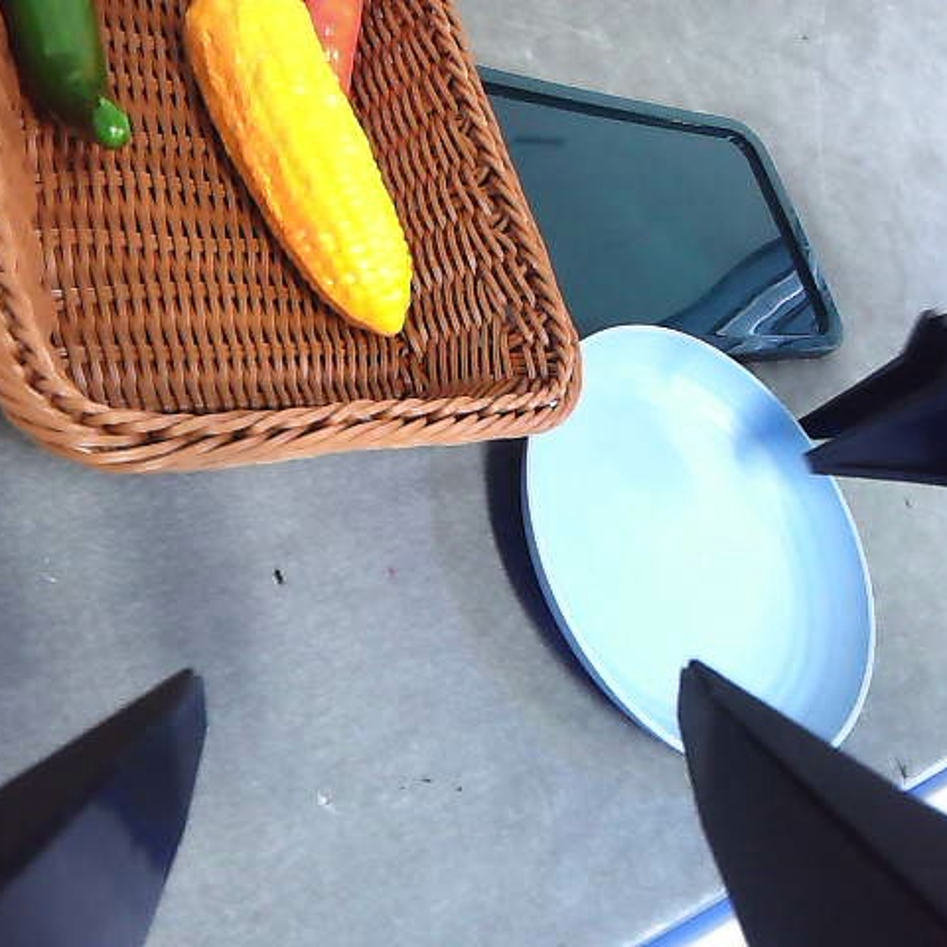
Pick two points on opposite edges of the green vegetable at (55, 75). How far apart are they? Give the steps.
Physical size: about 2.6 cm
Opposite edges: (28, 84), (105, 60)
Size in pixels = sqrt((105 - 28)^2 + (84 - 60)^2) = 81 px
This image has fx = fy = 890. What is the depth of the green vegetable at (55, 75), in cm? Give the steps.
Distance from the camera = focal length * physical size / size in pixels = 890 * 2.6 / 81 = 28.6 cm
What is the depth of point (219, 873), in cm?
25.9
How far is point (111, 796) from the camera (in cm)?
9.4
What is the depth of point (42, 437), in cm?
21.5
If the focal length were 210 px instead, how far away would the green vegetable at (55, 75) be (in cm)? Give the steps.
Distance from the camera = focal length * physical size / size in pixels = 210 * 2.6 / 81 = 6.7 cm
